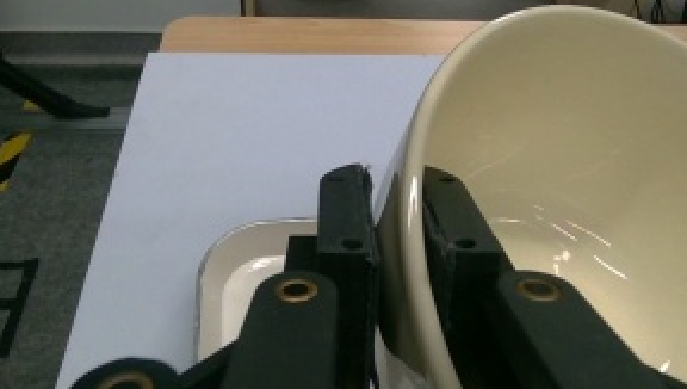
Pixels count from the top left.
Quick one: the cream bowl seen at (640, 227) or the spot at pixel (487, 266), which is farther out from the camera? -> The cream bowl seen at (640, 227)
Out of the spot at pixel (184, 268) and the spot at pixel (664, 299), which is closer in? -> The spot at pixel (664, 299)
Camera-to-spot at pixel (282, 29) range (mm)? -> 440 mm
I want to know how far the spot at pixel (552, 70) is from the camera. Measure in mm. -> 116 mm
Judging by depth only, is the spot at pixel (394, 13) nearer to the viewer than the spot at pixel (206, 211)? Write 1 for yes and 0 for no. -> 0
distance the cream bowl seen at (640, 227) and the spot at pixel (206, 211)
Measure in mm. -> 197 mm
